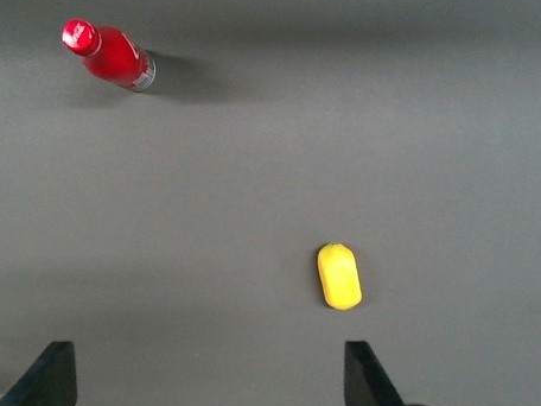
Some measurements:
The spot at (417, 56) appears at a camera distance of 57.9 centimeters.
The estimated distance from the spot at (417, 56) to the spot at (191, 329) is 44.1 centimeters.
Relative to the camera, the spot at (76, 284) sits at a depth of 58.9 centimeters.
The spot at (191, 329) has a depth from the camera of 61.0 centimeters.
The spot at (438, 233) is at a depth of 61.4 centimeters.
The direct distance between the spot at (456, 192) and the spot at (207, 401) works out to 42.0 centimeters.
